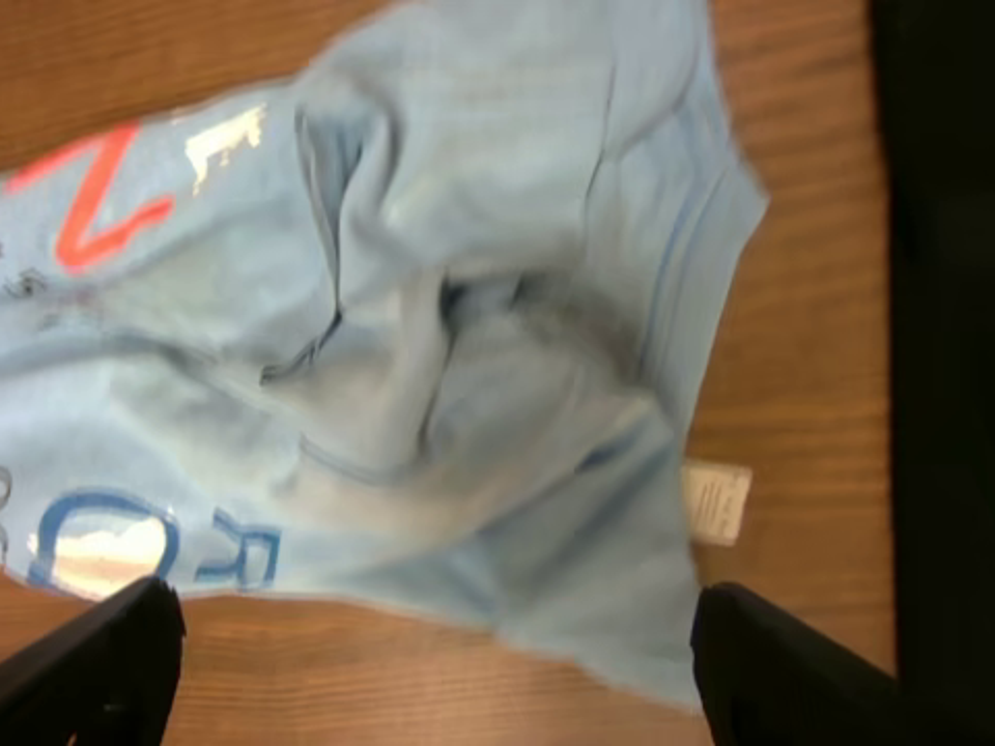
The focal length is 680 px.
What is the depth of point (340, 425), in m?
0.244
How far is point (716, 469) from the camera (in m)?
0.232
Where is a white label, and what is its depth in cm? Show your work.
Pixel: (716, 483)
Edge pixels: (709, 544), (718, 464)
Apparent span = √((718 - 709)² + (544 - 464)²) = 81 px
Physical span ≈ 2.9 cm
Distance = focal length × physical span / apparent span = 680 × 2.9 / 81 = 24.3 cm
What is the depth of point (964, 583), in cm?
21.9
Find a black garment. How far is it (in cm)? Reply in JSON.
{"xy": [991, 63], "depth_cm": 19.0}
